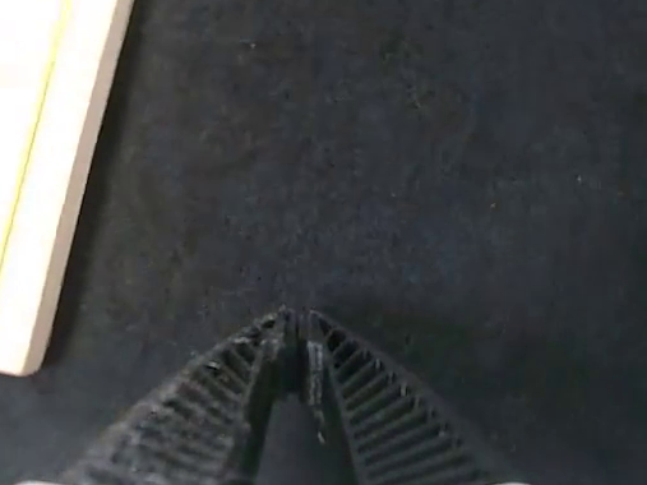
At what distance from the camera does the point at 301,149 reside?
0.461 ft

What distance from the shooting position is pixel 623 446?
5.38 inches

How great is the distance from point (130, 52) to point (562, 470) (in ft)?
0.469

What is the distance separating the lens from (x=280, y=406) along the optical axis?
0.444 feet

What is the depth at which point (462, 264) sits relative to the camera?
139mm

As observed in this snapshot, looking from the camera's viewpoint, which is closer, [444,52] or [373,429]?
[373,429]

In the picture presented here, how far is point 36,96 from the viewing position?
0.454 ft

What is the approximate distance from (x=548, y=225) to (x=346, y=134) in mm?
54

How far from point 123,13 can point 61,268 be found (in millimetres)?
63

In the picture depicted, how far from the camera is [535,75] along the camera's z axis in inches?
5.56

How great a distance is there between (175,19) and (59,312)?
7.5 centimetres

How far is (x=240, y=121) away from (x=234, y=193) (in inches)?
0.69

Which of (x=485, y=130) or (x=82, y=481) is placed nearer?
(x=82, y=481)

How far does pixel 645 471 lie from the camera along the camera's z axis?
0.448 feet

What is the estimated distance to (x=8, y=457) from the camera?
13.7 cm

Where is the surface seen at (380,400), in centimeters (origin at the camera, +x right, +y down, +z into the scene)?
(1.0, 2.7, 9.9)

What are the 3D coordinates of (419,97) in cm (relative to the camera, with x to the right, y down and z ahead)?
(2.3, -3.5, 14.1)

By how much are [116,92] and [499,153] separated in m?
0.094

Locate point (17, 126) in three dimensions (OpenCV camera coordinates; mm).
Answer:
(-72, -27, 138)

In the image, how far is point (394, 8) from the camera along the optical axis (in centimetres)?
14.2
